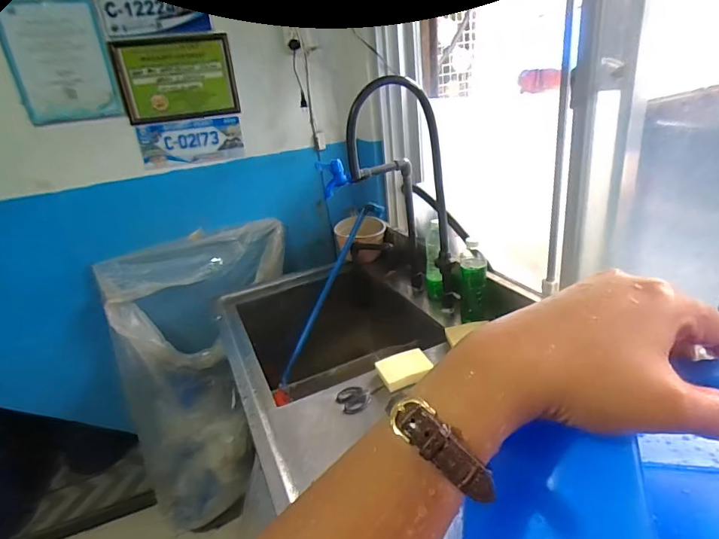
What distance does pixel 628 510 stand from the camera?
0.577 feet

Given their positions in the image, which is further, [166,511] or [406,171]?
[166,511]

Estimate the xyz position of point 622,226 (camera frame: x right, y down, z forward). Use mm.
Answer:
(468, -76, 763)

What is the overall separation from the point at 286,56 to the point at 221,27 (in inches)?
7.54

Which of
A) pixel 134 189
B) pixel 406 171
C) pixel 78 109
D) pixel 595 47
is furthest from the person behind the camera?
pixel 134 189

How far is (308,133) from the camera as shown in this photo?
1.376 meters

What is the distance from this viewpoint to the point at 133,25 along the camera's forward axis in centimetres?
115.0

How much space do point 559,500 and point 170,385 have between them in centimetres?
133.6

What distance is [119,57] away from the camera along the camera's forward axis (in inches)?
45.43

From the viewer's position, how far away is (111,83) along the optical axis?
1.161m

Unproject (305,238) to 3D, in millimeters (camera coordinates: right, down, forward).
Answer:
(-194, -112, 1538)

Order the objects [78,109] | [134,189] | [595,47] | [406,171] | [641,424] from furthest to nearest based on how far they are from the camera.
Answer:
[134,189] → [78,109] → [406,171] → [595,47] → [641,424]

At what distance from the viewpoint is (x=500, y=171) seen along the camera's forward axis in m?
1.183

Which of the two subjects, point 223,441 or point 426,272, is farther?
point 223,441

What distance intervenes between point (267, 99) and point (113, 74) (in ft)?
1.372

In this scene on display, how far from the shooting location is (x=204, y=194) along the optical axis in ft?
4.739

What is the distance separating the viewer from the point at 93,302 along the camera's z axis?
1.610 metres

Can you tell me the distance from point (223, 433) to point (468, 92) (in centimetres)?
229.0

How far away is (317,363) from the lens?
1337 mm

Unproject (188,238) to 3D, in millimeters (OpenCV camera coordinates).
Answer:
(-572, -104, 1435)

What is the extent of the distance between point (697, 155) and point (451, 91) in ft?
6.553

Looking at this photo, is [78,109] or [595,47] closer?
[595,47]

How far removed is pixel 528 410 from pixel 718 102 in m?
0.646
